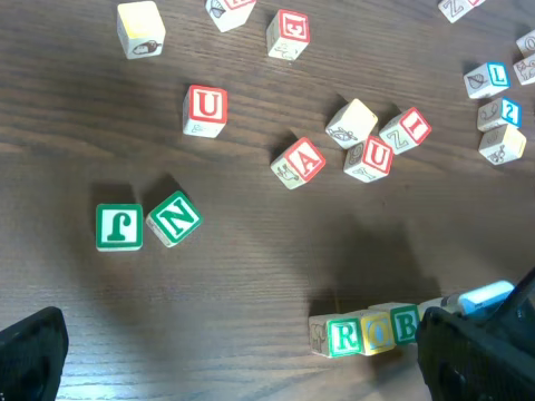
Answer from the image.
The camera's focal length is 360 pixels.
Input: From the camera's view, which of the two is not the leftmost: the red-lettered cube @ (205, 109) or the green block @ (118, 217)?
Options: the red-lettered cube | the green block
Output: the red-lettered cube
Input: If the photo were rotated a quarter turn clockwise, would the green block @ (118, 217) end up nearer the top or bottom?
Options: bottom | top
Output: top
